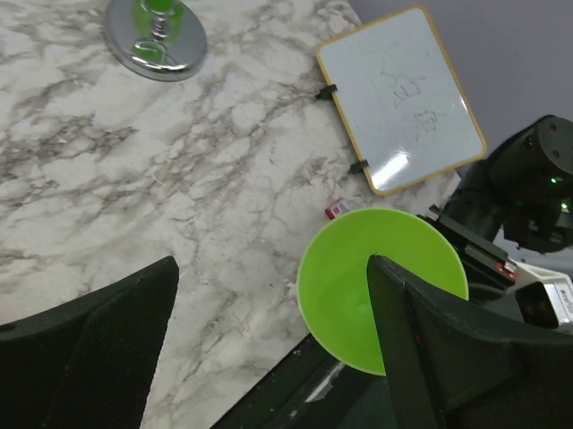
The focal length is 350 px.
[request] So is the green bowl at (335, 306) left of the fingers, or right of them?
[reply] right
